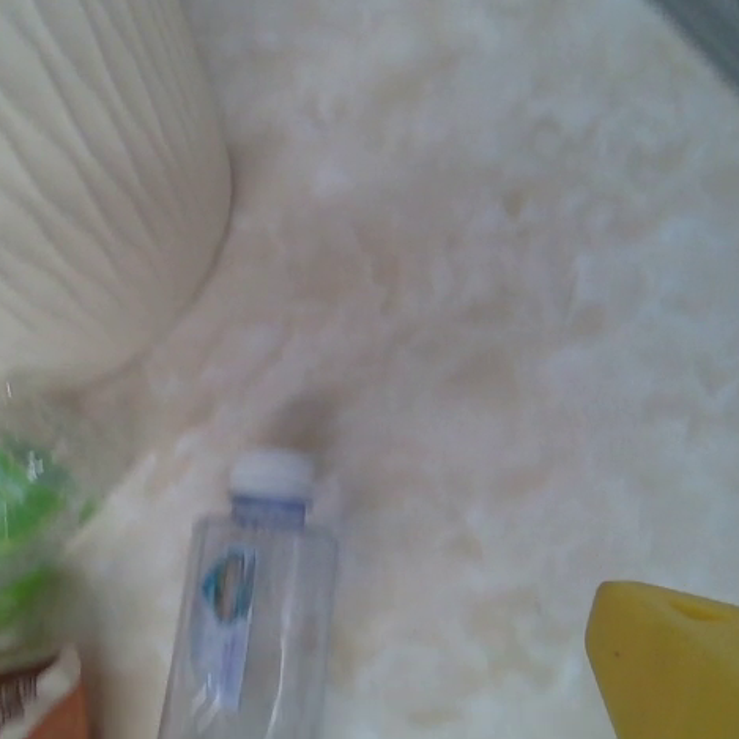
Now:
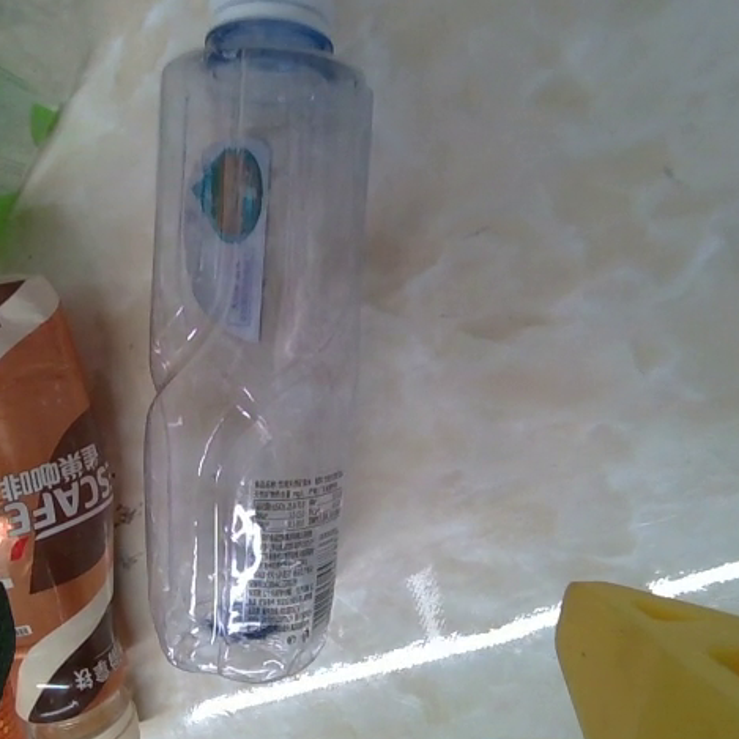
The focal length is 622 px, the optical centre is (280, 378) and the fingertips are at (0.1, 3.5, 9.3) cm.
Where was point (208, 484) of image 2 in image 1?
out of view
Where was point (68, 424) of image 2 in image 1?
out of view
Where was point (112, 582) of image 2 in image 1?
out of view
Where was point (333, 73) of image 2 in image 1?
[312, 534]
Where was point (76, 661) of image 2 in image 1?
out of view
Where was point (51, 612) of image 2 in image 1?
out of view
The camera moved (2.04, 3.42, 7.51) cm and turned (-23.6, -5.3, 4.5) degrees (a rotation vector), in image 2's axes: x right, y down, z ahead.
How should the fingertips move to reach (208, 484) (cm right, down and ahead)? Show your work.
In image 1: out of view, so can't triangulate
Depth by eye ≈ 15.3 cm
Right of the camera = (x - centre x) · depth / focal length = (208 - 280) · 15.3 / 622 = -1.8 cm
Down from the camera = (y - centre y) · depth / focal length = (484 - 378) · 15.3 / 622 = 2.6 cm
Offset = (right, down, depth) - fingertips = (-1.8, 2.6, 15.3) - (0.1, 3.5, 9.3) = (-1.9, -0.9, 6.0) cm
Between the fingers? no
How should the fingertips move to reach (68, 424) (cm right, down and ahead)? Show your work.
In image 1: out of view, so can't triangulate
Depth by eye ≈ 18.4 cm
Right of the camera = (x - centre x) · depth / focal length = (68 - 280) · 18.4 / 622 = -6.3 cm
Down from the camera = (y - centre y) · depth / focal length = (424 - 378) · 18.4 / 622 = 1.4 cm
Offset = (right, down, depth) - fingertips = (-6.3, 1.4, 18.4) - (0.1, 3.5, 9.3) = (-6.4, -2.1, 9.1) cm
Between the fingers? no
